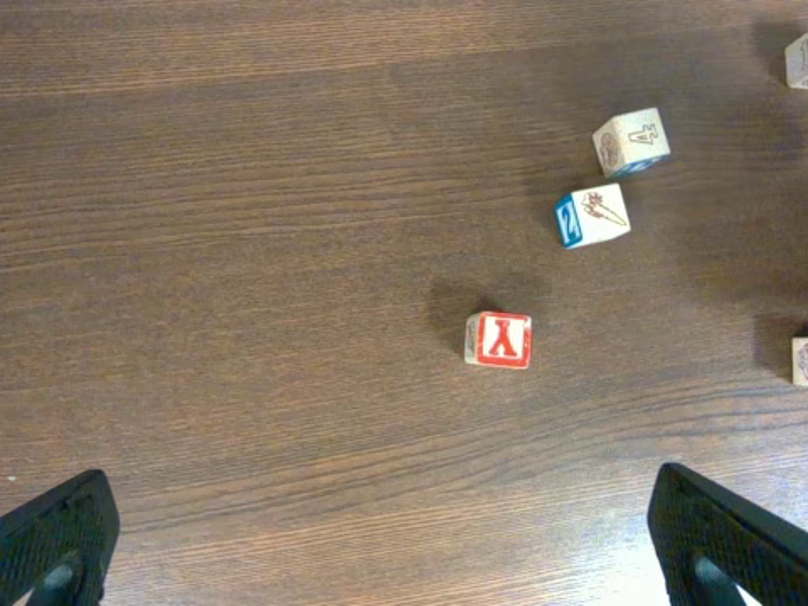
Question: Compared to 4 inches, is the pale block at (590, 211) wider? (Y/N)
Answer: N.

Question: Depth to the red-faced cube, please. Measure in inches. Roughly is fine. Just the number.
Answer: 12

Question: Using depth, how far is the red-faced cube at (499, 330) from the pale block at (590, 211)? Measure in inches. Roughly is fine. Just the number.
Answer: 4

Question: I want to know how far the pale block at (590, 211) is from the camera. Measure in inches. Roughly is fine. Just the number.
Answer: 13

